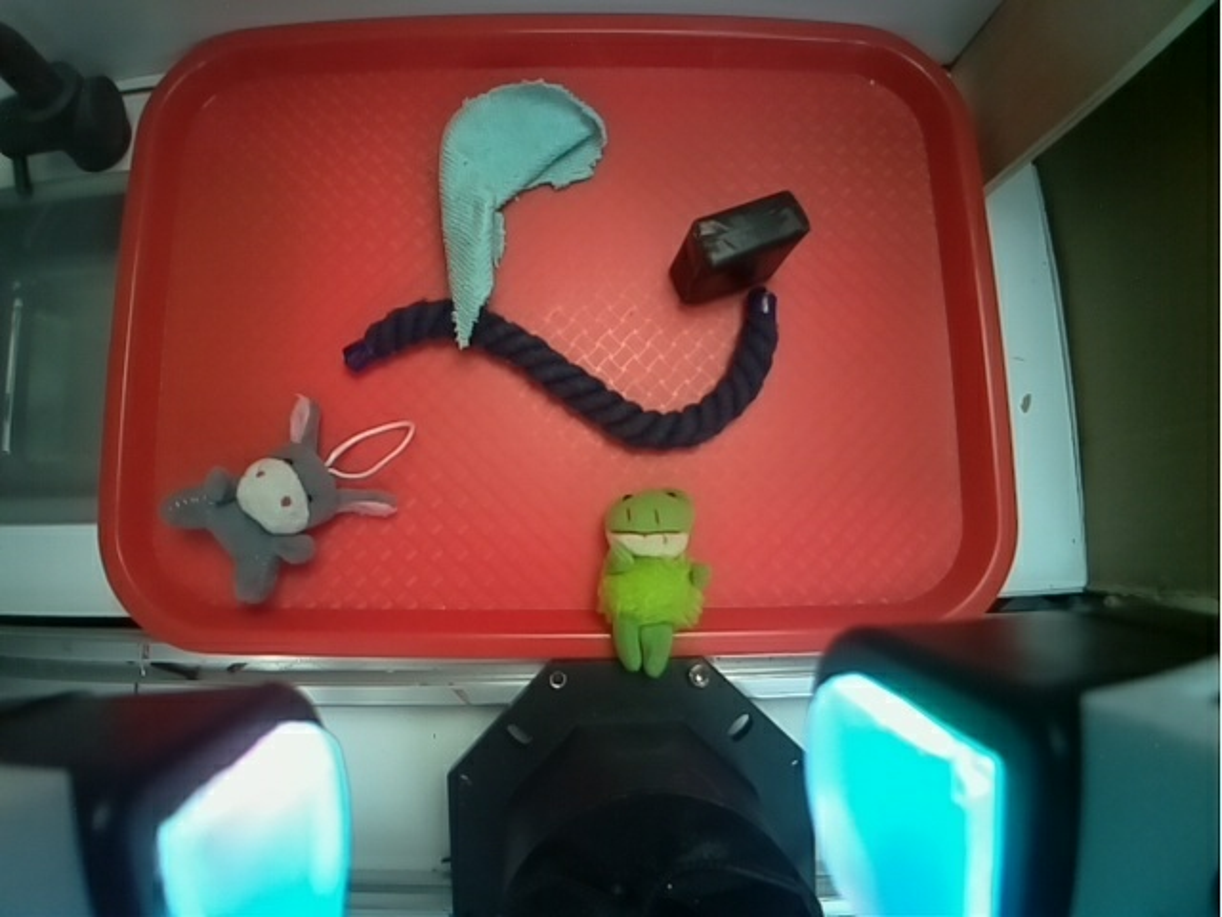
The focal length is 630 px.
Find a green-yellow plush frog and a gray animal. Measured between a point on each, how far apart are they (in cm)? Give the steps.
Green-yellow plush frog: pixel (650, 572), depth ≈ 26.1 cm
Gray animal: pixel (268, 509), depth ≈ 24.1 cm
Gap across the image ≈ 15.3 cm
Depth gap = 26.1 − 24.1 = 2.0 cm
Straight-line distance = √(gap across the image² + depth gap²) = √(15.3² + 2.0²) = 15.4 cm
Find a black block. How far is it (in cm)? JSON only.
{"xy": [737, 245], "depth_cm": 27.2}
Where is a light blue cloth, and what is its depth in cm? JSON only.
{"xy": [499, 180], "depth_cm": 30.0}
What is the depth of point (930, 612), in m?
0.282
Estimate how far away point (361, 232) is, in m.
0.301
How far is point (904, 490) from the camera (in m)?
0.302
